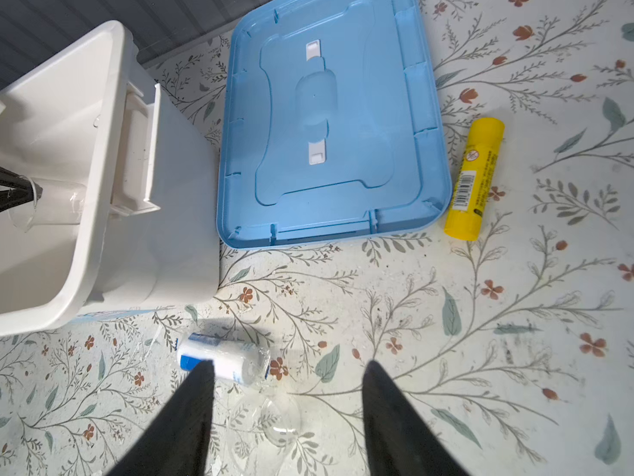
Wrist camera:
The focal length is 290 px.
claw tip to the yellow glue stick distance: 21.5 cm
